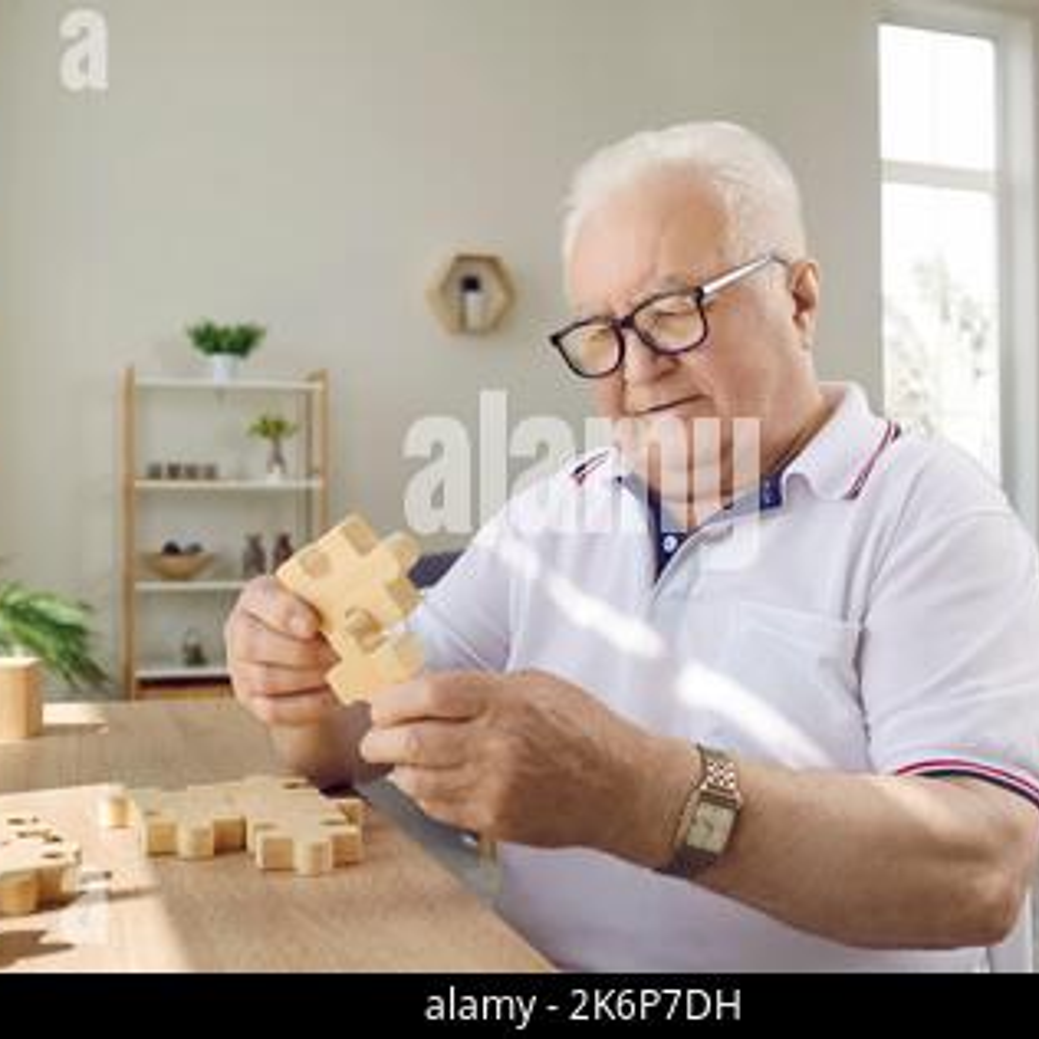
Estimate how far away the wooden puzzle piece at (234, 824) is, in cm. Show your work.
Endpoints: (101, 806), (366, 833)
Actual span ≈ 18.4 cm
Span in the image = sqrt((366 - 101)^2 + (833 - 806)^2) = 266 px
Focal length ≈ 1380 px
Depth = focal length * actual span / span in the image = 1380 * 18.4 / 266 = 95.5 cm
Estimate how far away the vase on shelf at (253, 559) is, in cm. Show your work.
Endpoints: (252, 533), (252, 578)
Actual span ≈ 17.7 cm
Span in the image = 578 - 533 = 45 px
Depth = focal length * actual span / span in the image = 1380 * 17.7 / 45 = 542.8 cm
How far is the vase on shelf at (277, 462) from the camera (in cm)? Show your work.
Endpoints: (276, 438), (276, 481)
Actual span ≈ 16.8 cm
Span in the image = 481 - 438 = 43 px
Depth = focal length * actual span / span in the image = 1380 * 16.8 / 43 = 539.2 cm
